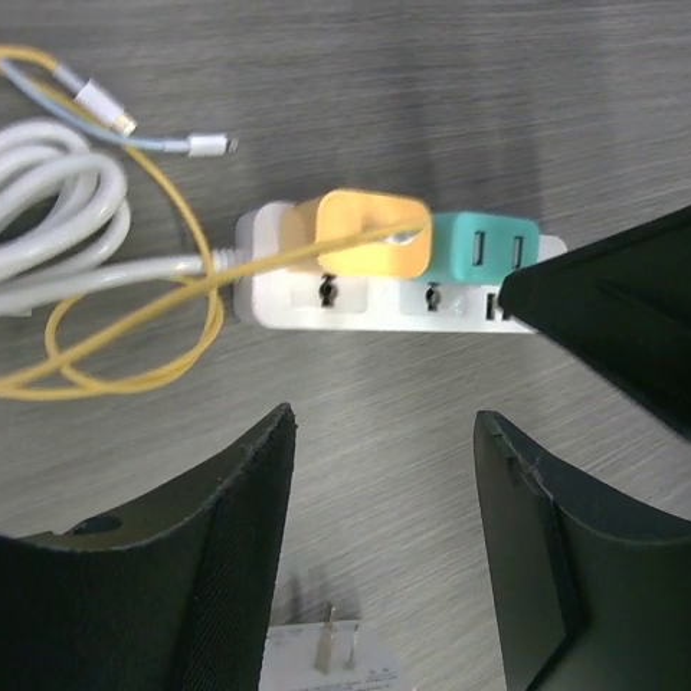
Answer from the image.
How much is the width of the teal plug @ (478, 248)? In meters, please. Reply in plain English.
For the teal plug @ (478, 248), the width is 0.025 m.
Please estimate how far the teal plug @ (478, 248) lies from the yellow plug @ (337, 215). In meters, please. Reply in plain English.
The distance separating the teal plug @ (478, 248) and the yellow plug @ (337, 215) is roughly 0.055 m.
